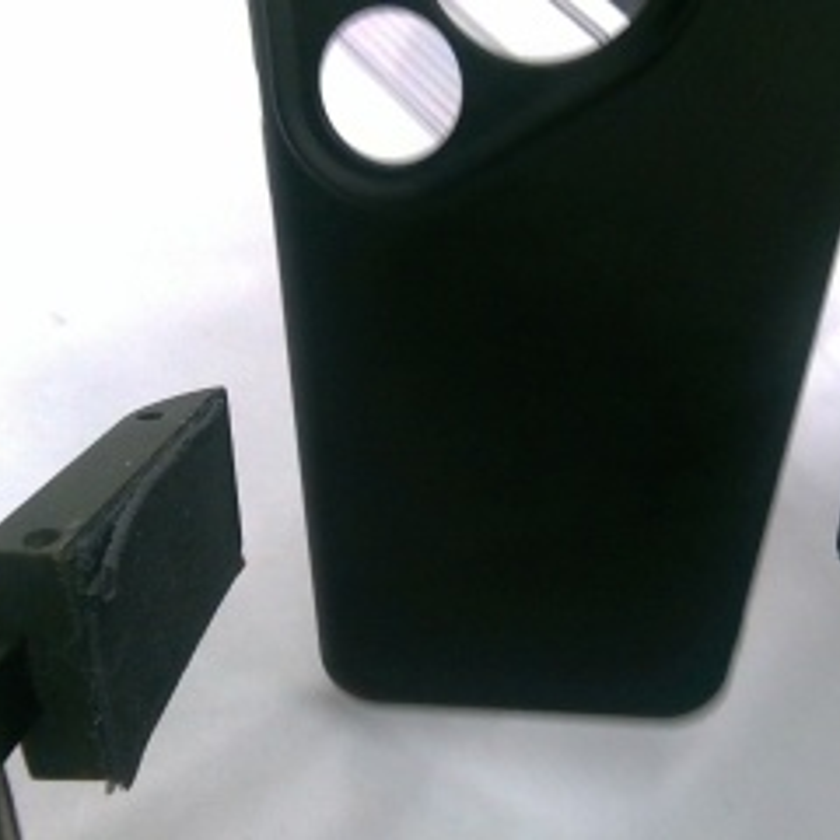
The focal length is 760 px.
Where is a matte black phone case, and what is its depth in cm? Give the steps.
Position in the image: (544, 369)
Edges: (292, 358), (806, 358)
Size in the image = 806 - 292 = 514 px
Physical size ≈ 7.4 cm
Depth = focal length × physical size / size in the image = 760 × 7.4 / 514 = 10.9 cm
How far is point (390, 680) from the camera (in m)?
0.142
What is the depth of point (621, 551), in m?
0.124
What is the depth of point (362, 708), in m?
0.161
